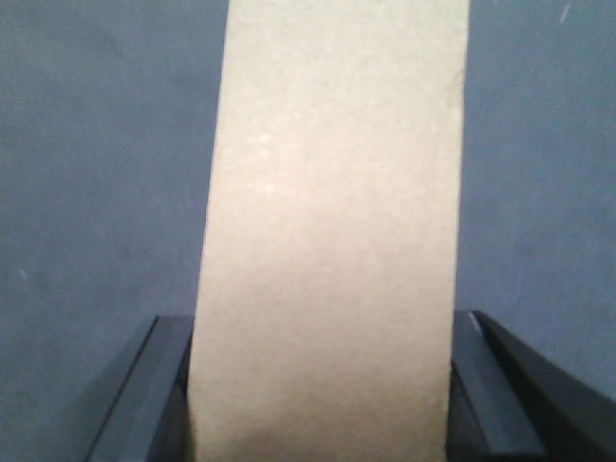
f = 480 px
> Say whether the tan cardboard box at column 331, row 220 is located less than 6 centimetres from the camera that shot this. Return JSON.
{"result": false}
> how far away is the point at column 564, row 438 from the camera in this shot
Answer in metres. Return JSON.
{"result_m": 0.065}
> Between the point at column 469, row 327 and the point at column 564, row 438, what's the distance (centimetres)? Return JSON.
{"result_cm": 3.1}
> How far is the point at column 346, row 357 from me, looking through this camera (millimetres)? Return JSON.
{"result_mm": 84}
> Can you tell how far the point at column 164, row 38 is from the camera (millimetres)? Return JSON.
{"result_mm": 639}
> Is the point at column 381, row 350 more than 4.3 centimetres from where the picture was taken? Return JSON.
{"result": true}
